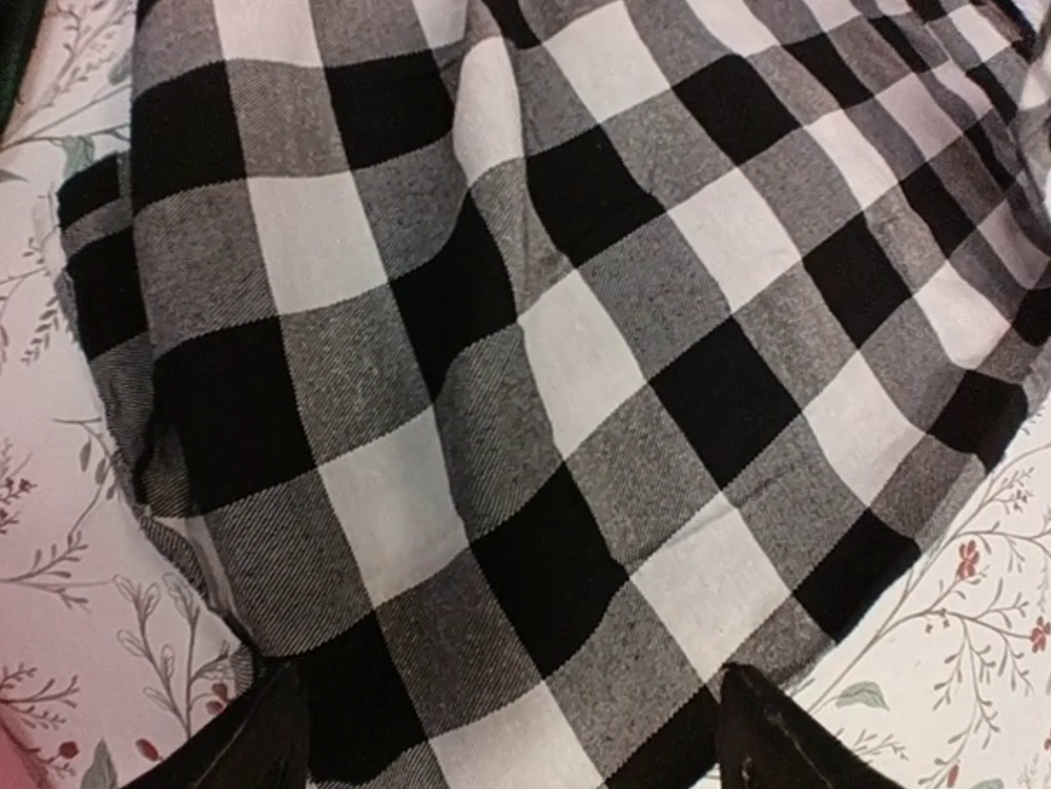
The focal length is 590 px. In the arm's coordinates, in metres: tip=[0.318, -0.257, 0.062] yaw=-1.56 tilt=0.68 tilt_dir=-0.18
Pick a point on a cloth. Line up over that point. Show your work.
Cloth: at (554, 349)
Going straight down, the gripper lands at: (484, 648)
Offset right in the image ≈ 0.020 m
Offset up in the image ≈ 0.082 m
Image right, in the arm's axes = (cos(yaw), sin(yaw)) = (cos(-1.56), sin(-1.56)) = (0.011, -1.000)
Image up, in the arm's axes = (-sin(yaw), cos(yaw)) = (1.000, 0.011)
Move = offset right * image right + offset up * image up = 0.020 * (0.011, -1.000) + 0.082 * (1.000, 0.011) = (0.082, -0.019) m
Target = tip + move = (0.318, -0.257) + (0.082, -0.019) = (0.400, -0.276) m
Distance to move = sqrt(0.082^2 + (-0.019)^2) = 0.084 m
Lined up to begin with (within 0.02 m)? 0.084 >= 0.02, so no
